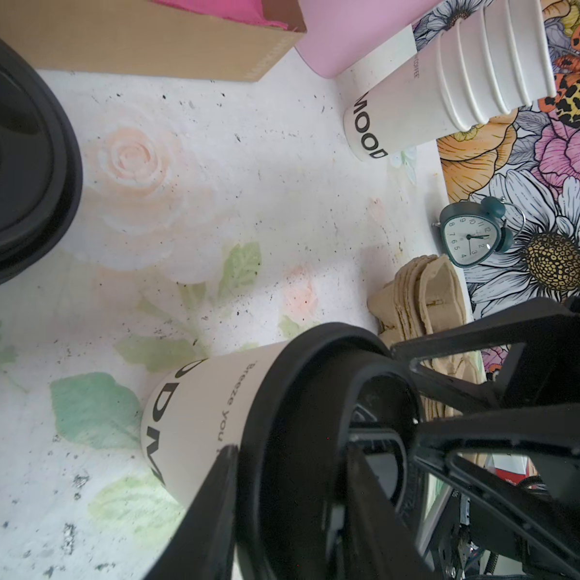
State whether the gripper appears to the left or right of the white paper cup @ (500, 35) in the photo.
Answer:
Left.
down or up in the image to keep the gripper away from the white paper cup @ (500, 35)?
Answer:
Down.
